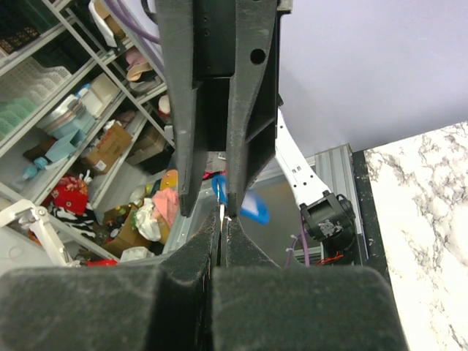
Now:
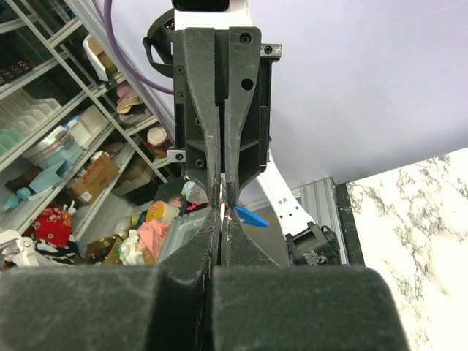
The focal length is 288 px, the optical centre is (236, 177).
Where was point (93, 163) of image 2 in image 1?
[106, 132]
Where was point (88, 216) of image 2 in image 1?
[103, 184]
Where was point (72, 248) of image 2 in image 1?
[89, 216]
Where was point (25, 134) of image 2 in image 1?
[38, 103]
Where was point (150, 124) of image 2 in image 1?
[161, 92]
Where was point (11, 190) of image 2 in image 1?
[29, 160]
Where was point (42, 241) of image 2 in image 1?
[61, 209]
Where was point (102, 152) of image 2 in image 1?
[114, 121]
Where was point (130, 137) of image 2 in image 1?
[141, 105]
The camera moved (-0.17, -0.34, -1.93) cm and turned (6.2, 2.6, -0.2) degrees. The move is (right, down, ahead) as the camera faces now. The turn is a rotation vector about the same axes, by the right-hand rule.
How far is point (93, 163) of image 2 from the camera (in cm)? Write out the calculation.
In image 1: (106, 132)
Lens distortion: small
Without the rotation = (106, 132) rotated by (-6.2, -2.6, 0.2) degrees = (92, 162)
Shift in x = 92 - 93 = -1 px, too small to triangulate
Depth by eye: about 222.6 cm
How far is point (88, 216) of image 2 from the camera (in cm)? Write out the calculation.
In image 1: (103, 184)
Lens distortion: small
Without the rotation = (103, 184) rotated by (-6.2, -2.6, 0.2) degrees = (85, 215)
Shift in x = 85 - 88 = -3 px, too small to triangulate
Depth by eye: about 202.8 cm
